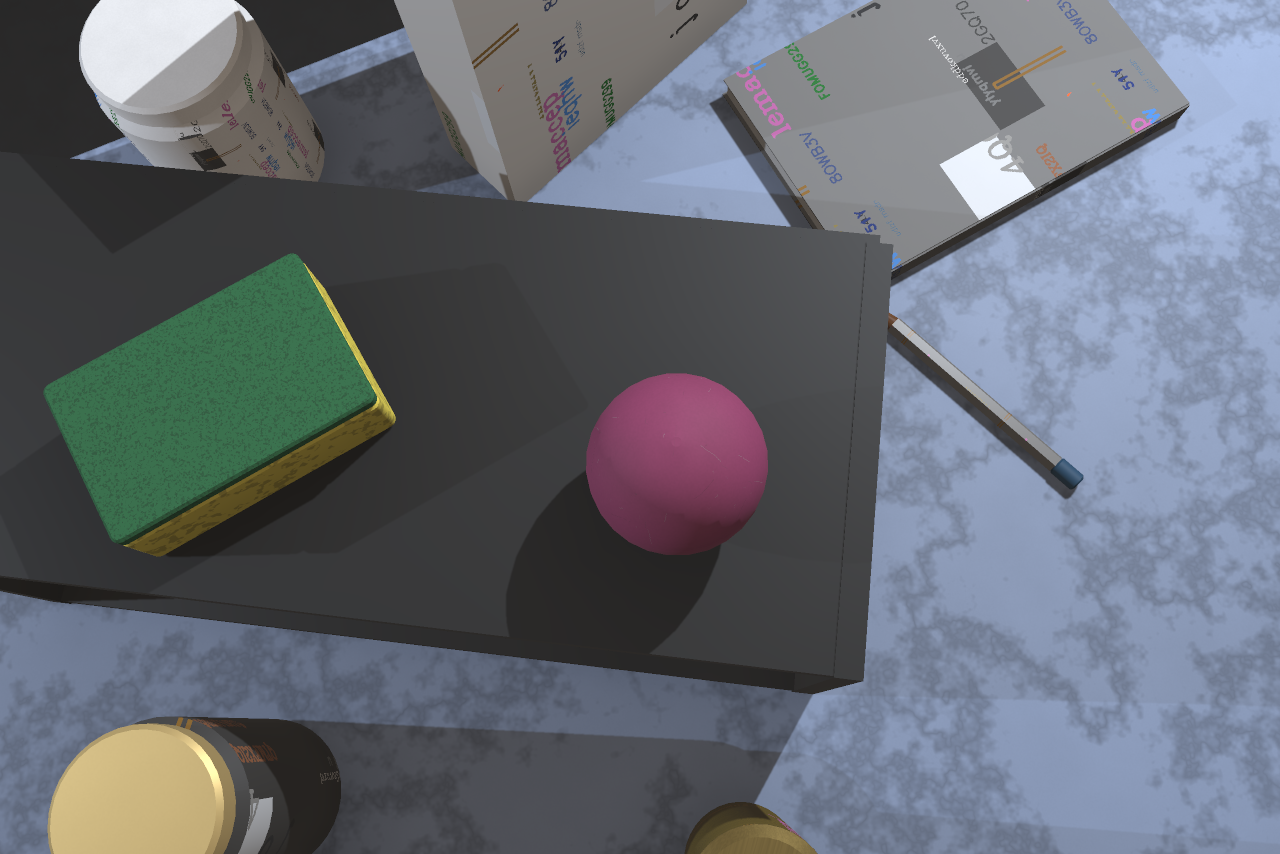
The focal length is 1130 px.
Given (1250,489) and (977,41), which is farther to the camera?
(977,41)

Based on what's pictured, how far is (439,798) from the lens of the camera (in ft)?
1.742

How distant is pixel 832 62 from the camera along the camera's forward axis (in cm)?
60.8

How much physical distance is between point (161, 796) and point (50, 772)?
0.605 ft

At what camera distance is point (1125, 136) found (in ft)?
1.936

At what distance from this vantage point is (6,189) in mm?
450

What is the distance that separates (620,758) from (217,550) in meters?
0.221

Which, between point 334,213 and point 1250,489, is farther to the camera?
point 1250,489

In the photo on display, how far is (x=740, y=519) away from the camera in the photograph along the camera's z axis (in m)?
0.364

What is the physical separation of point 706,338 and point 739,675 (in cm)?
18.6

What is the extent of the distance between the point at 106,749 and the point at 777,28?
0.489 m

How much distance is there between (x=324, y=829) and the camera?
51.2 centimetres

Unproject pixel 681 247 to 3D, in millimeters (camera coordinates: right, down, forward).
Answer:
(16, -69, 433)

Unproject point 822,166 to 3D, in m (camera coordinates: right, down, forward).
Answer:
(0.096, -0.137, 0.592)

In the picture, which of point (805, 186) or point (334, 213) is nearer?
point (334, 213)

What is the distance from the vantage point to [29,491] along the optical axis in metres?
0.417

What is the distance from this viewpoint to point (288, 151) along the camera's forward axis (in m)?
0.570
